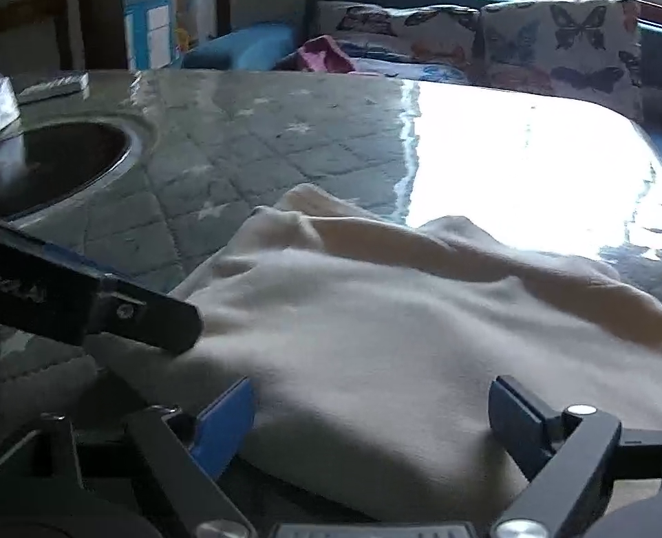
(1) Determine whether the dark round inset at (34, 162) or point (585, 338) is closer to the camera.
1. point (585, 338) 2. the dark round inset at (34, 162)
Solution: 1
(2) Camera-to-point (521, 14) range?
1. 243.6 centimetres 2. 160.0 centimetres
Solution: 2
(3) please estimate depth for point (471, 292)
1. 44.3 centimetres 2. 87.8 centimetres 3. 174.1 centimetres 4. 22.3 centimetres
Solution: 4
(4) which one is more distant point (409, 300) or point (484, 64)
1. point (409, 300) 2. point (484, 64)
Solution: 2
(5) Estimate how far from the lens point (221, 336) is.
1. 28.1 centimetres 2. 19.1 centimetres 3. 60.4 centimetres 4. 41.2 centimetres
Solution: 2
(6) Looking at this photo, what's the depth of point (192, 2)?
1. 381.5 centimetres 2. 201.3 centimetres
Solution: 1
